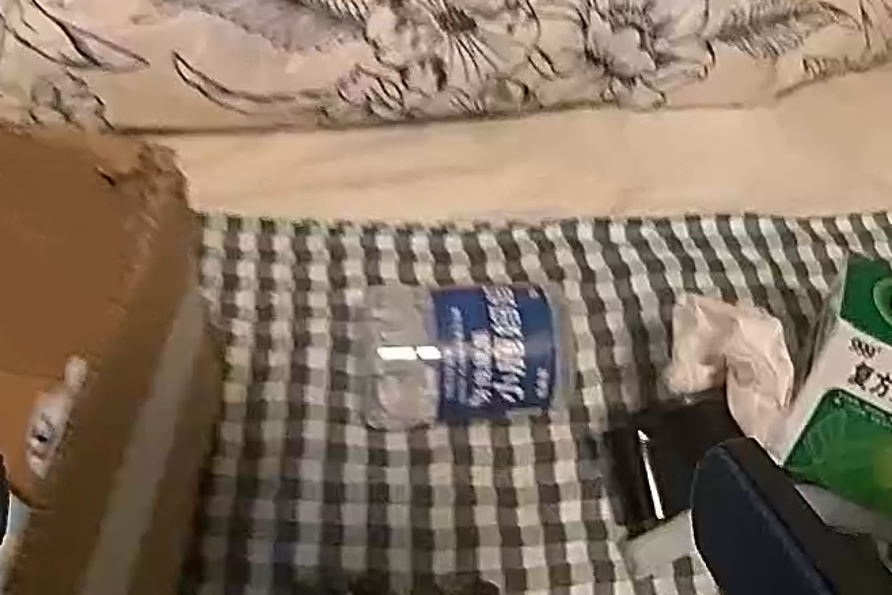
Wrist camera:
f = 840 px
**Going straight to the blue label @ (489, 330) from the white tissue @ (722, 343), does the wrist move toward the image's left or right side?**
Left.

**To put the white tissue @ (722, 343) dead centre, is aiming the camera a bit more to the left the correct fix?**
No.

